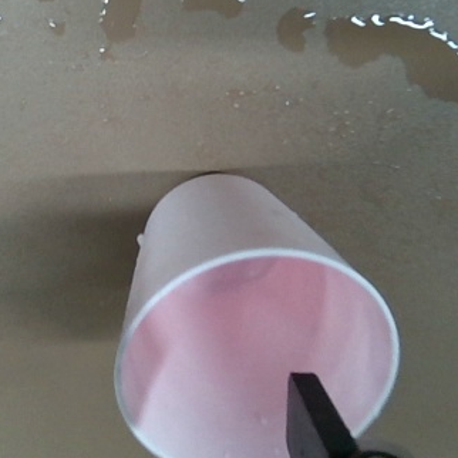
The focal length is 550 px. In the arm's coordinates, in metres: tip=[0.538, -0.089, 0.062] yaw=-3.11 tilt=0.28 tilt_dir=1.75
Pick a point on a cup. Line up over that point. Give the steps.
Cup: at (202, 364)
Where the gripper would land: (126, 402)
Error right in the picture ≈ 0.027 m
Error up in the picture ≈ -0.012 m (measured in the arm's xy plane; from this camera angle, the point appears above the landing spot)
Picture right, in the arm's axes = (cos(yaw), sin(yaw)) = (cos(-3.11), sin(-3.11)) = (-1.000, -0.032)
Picture up, in the arm's axes = (-sin(yaw), cos(yaw)) = (0.032, -1.000)
Move = error right · picture right + error up · picture up = 0.027 · (-1.000, -0.032) + (-0.012) · (0.032, -1.000) = (-0.027, 0.011) m
New position = tip + move = (0.538, -0.089) + (-0.027, 0.011) = (0.511, -0.078) m
Length of the move = √((-0.027)² + 0.011²) = 0.029 m
Lined up to begin with (within 0.02 m)? 0.029 ≥ 0.02, so no
